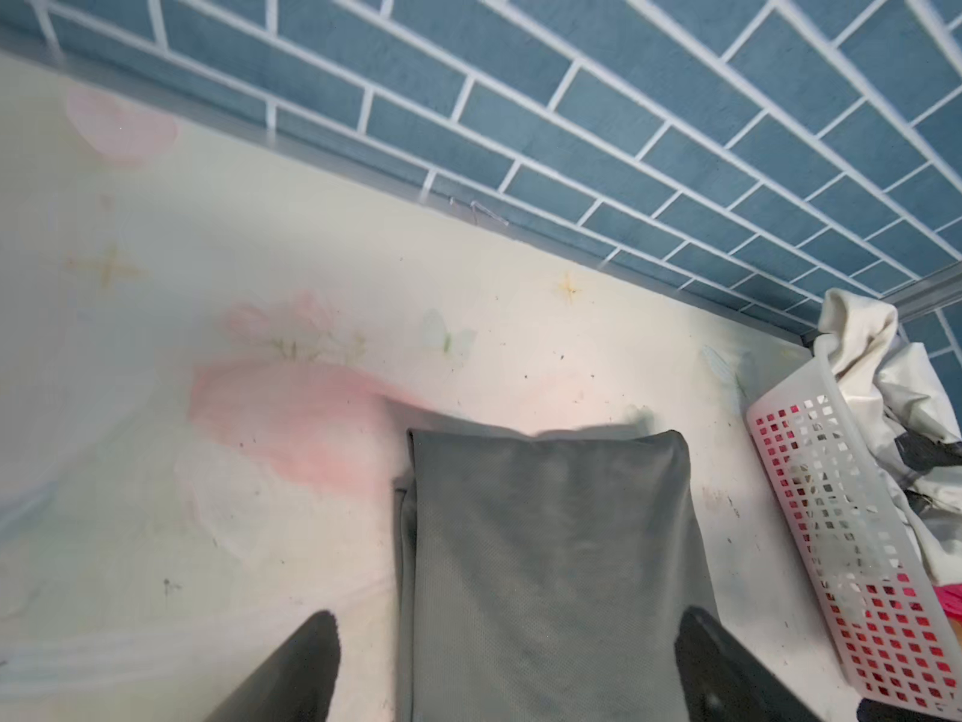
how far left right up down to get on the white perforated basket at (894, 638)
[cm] right: 33.7 and down: 24.0
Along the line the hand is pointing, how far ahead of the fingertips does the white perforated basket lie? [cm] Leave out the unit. 15.5
